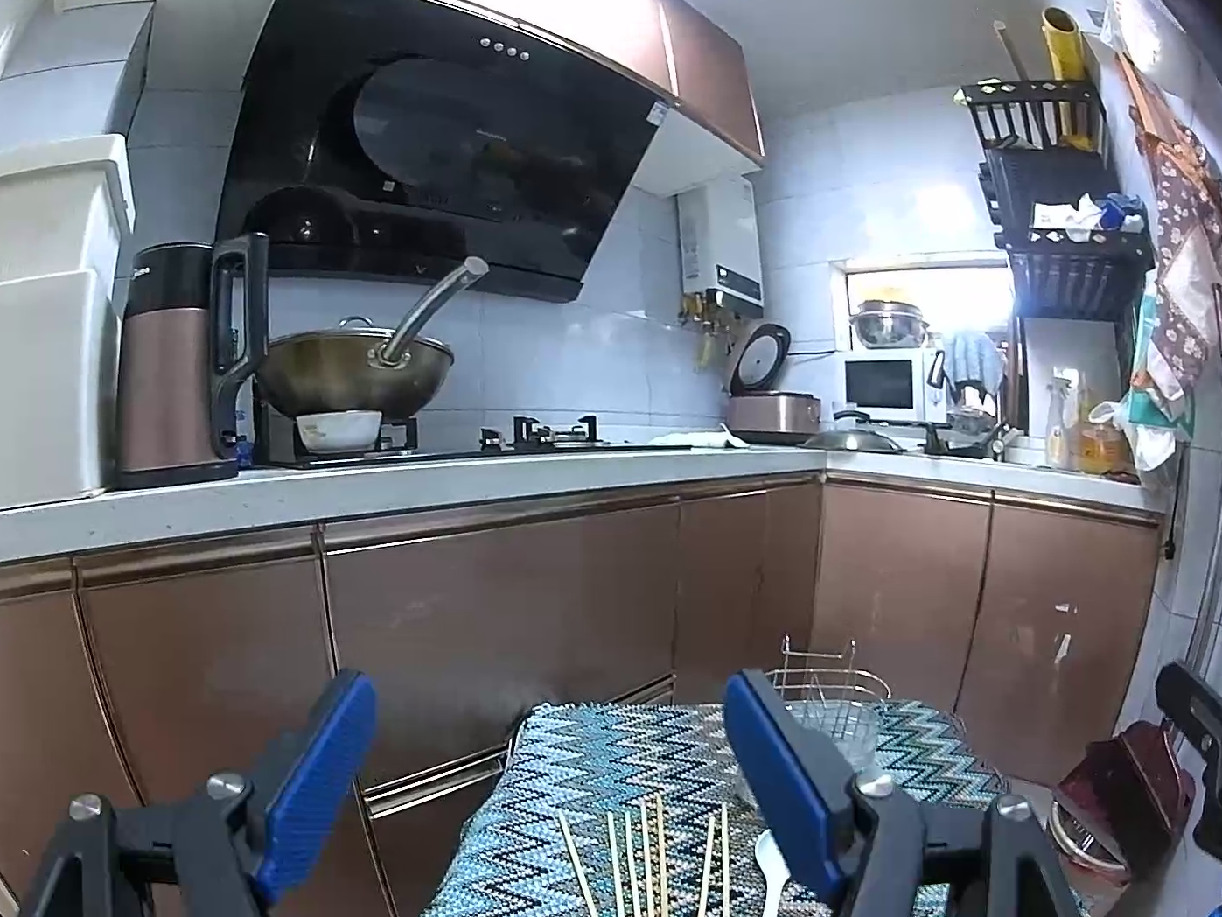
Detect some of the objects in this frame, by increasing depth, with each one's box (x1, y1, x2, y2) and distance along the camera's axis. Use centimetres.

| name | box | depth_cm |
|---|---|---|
| brown electric kettle | [117, 233, 268, 488] | 43.2 |
| white bowl | [296, 410, 382, 453] | 62.2 |
| white microwave | [842, 346, 948, 424] | 141.6 |
| white water heater | [677, 175, 764, 320] | 153.8 |

